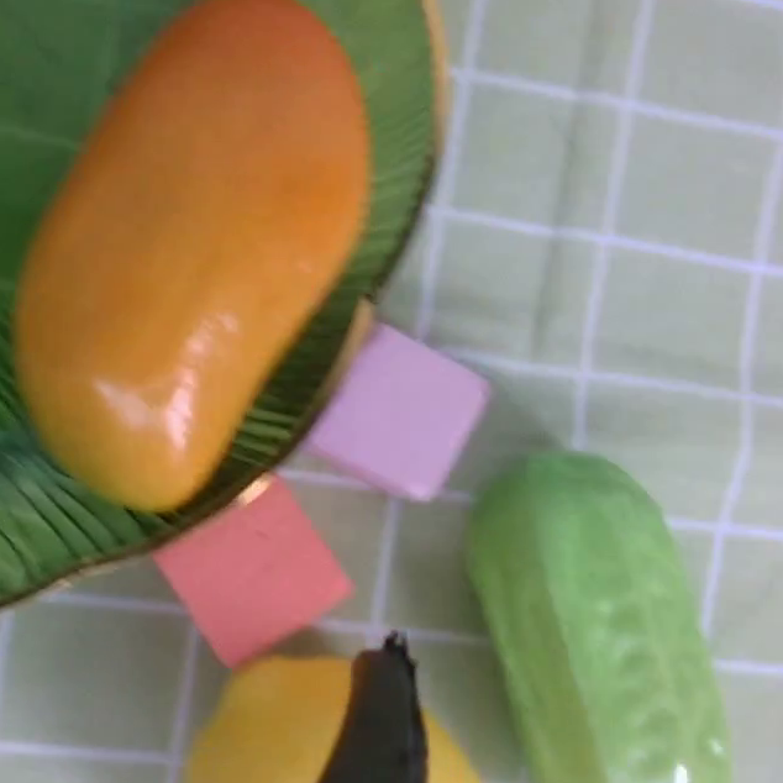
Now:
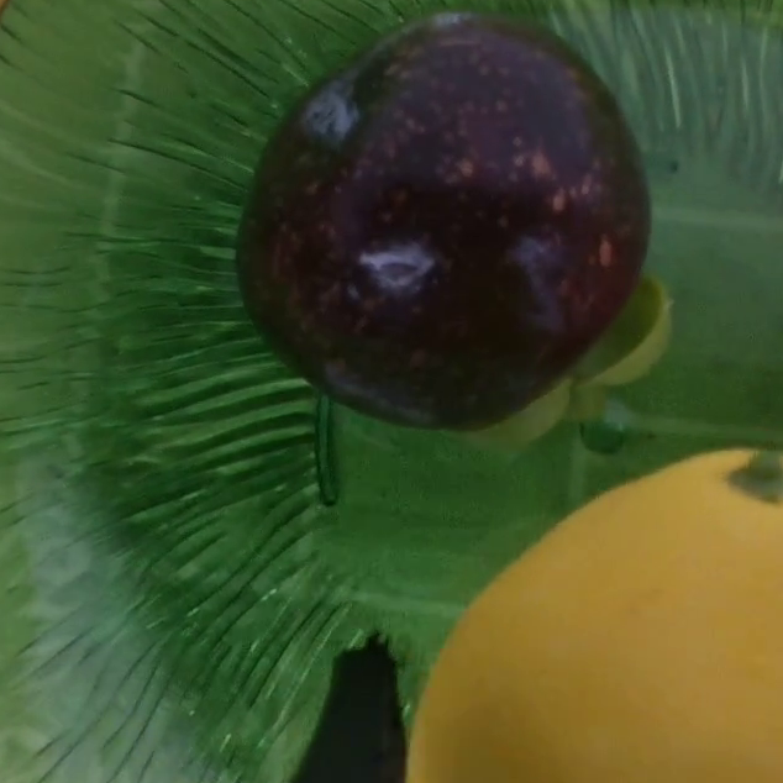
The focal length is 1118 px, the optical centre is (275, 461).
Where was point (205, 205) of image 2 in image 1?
out of view
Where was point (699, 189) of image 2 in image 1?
out of view
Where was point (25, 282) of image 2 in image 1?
out of view
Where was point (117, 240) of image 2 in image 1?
out of view
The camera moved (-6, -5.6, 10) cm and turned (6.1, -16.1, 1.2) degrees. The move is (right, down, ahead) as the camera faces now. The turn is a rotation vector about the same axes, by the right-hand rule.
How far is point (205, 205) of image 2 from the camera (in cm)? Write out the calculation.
Match in image 1: out of view, so can't triangulate
Depth by eye ≈ 22.1 cm
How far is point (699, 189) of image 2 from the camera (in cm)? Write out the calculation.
Match in image 1: out of view, so can't triangulate
Depth by eye ≈ 21.5 cm
